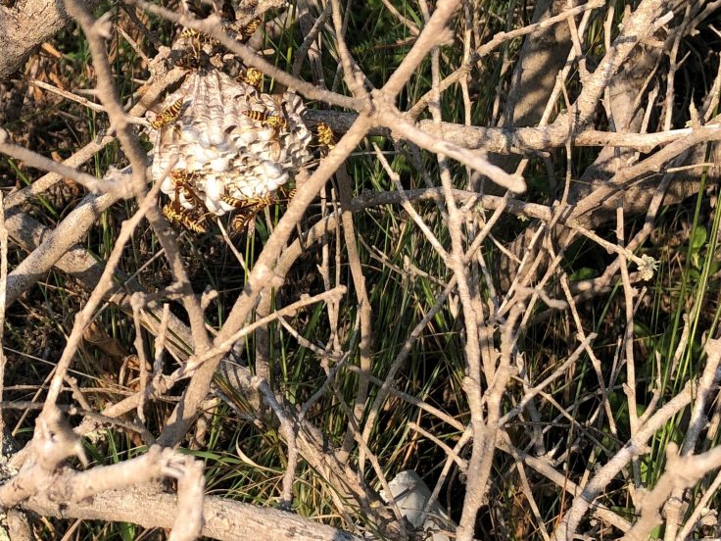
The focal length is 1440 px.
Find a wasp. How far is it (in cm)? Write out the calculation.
Position in the image: (191, 197)
Opposite edges: (176, 169), (193, 232)
Apparent span = sqrt((193 - 176)**2 + (232 - 169)**2) = 65 px
Real span ~ 2.2 cm
Distance = focal length * real span / apparent span = 1440 * 2.2 / 65 = 48.7 cm
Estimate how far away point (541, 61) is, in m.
0.636
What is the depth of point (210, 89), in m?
0.471
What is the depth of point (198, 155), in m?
0.458
